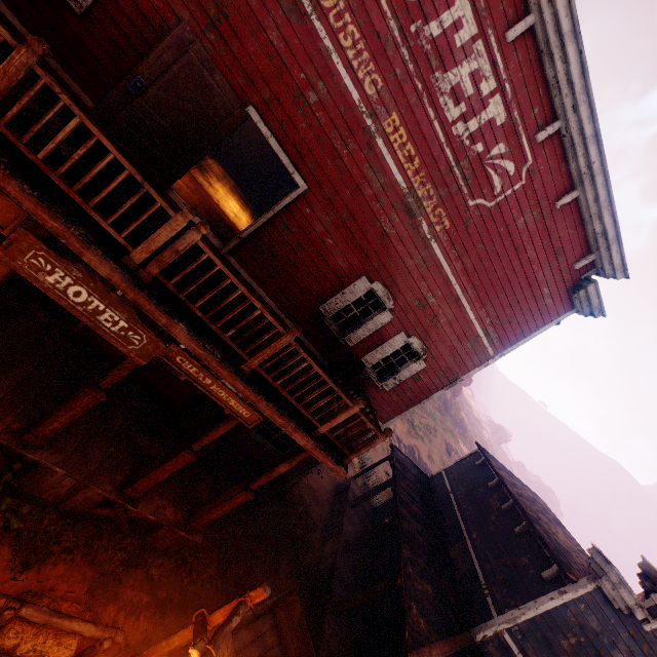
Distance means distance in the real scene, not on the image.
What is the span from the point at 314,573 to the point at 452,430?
4169 centimetres

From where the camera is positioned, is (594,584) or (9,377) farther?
(594,584)

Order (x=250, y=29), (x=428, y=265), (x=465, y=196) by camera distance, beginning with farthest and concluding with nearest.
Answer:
1. (x=428, y=265)
2. (x=465, y=196)
3. (x=250, y=29)

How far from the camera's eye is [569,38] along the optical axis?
6059 millimetres

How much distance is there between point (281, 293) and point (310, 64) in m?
4.48

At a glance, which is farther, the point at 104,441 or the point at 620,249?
the point at 620,249

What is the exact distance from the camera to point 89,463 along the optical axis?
6.26 meters

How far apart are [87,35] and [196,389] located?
7.35 m

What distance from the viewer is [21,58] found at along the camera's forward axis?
3119mm

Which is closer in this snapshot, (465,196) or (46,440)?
(46,440)

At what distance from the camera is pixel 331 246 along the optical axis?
7574 millimetres

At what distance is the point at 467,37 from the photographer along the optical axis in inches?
240

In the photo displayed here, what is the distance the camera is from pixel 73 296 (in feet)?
13.5

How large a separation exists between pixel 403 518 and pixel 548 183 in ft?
34.6

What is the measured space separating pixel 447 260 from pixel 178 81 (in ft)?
21.2

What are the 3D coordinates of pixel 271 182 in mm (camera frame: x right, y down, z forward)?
(-3049, -7828, 17578)

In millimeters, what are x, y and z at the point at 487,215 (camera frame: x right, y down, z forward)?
(3742, -2676, 7750)

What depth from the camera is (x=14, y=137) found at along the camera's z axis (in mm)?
3410

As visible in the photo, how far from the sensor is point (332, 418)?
5.89m

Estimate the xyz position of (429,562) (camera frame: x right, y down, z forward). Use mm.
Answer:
(3040, 7021, 9875)

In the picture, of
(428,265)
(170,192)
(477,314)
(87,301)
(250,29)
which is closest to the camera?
(87,301)

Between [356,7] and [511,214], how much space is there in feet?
17.2

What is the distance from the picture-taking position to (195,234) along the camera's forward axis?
4.07 metres
